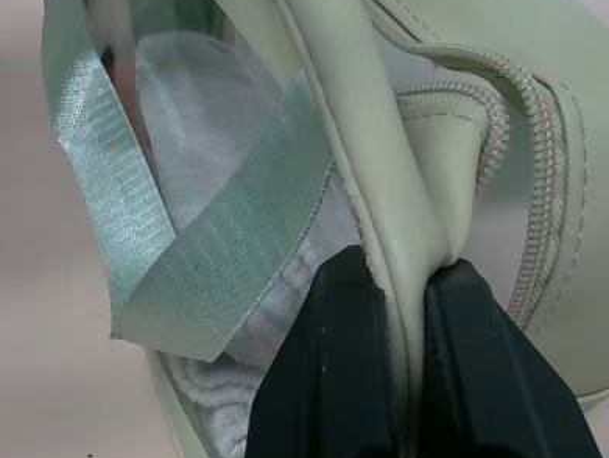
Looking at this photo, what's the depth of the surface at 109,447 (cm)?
20.0 centimeters or so.
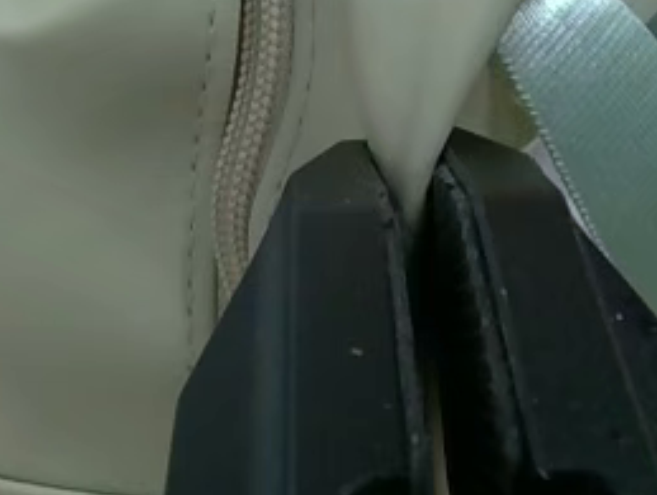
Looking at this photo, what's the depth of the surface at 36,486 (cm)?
13.8 centimeters or so.
